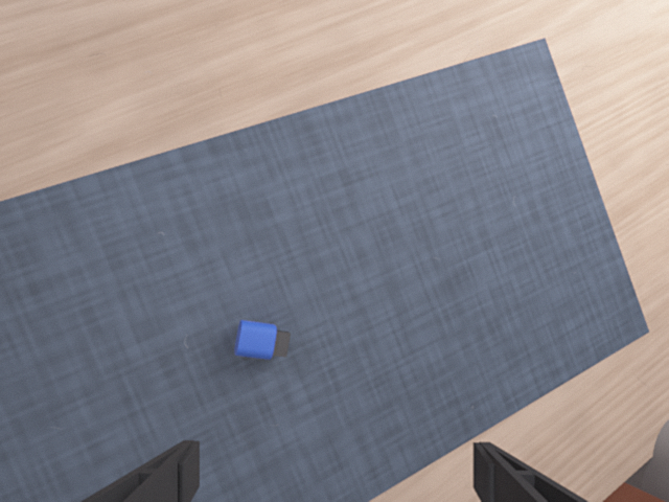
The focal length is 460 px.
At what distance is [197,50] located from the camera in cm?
32.4

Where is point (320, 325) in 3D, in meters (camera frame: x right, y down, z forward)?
(-0.010, 0.055, 0.336)

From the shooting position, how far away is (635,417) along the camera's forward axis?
1.372 ft

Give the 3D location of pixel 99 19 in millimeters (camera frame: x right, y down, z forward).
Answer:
(-157, -155, 307)

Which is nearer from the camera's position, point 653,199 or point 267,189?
point 267,189

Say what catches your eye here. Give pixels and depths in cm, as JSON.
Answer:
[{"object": "plug", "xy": [260, 340], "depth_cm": 30.3}]

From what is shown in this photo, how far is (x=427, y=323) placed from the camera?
0.36 meters

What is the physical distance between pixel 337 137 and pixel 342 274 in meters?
0.10

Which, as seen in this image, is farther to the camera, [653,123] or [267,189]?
[653,123]

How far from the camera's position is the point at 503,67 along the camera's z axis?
0.40 metres

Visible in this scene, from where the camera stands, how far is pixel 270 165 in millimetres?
333

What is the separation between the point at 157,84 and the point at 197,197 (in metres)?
0.08

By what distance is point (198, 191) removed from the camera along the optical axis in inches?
12.47

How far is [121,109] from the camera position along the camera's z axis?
307 mm

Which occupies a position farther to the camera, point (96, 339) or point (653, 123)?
point (653, 123)

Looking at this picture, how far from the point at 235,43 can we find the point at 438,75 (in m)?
0.16

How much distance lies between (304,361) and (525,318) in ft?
0.63

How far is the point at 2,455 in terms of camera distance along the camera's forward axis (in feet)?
0.90
